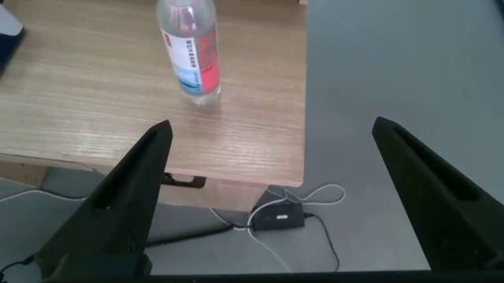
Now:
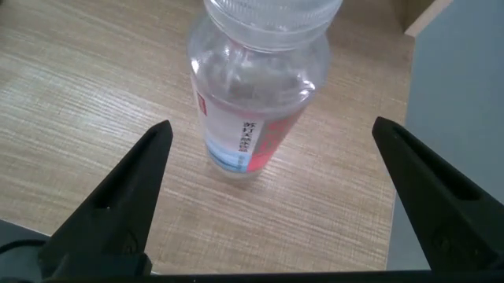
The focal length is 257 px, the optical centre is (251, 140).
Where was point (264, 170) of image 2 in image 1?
[221, 100]
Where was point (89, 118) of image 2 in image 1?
[103, 91]
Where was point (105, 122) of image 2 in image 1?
[114, 91]
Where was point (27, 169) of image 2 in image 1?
[73, 126]
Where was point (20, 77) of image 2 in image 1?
[53, 76]
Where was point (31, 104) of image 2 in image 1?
[65, 89]
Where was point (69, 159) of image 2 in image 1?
[97, 116]
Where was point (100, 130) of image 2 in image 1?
[112, 97]
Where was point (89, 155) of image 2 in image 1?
[109, 111]
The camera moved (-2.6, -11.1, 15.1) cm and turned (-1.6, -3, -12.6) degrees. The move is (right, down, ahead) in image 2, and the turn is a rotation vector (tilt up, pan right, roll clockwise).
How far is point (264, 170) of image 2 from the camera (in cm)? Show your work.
Match in image 1: (221, 100)
Lens distortion: small
Corrected for the turn = (221, 100) rotated by (1.6, 3, 12.6) degrees = (245, 89)
Shift in y = 89 - 170 = -81 px
Pixels from centre = 89 - 140 = -51 px
Depth = (focal length * move down - pixels from centre * move ahead) / shift = (257 * (-11.1) - (-51) * 15.1) / (-81) = (-2852.7 - (-770.1)) / (-81) = -2082.6 / (-81) = 25.7 cm
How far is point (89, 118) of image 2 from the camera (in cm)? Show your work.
Match in image 1: (103, 91)
Lens distortion: small
Corrected for the turn = (103, 91) rotated by (1.6, 3, 12.6) degrees = (134, 56)
Shift in y = 56 - 118 = -62 px
Pixels from centre = 56 - 140 = -84 px
Depth = (focal length * move down - pixels from centre * move ahead) / shift = (257 * (-11.1) - (-84) * 15.1) / (-62) = (-2852.7 - (-1268.4)) / (-62) = -1584.3 / (-62) = 25.6 cm
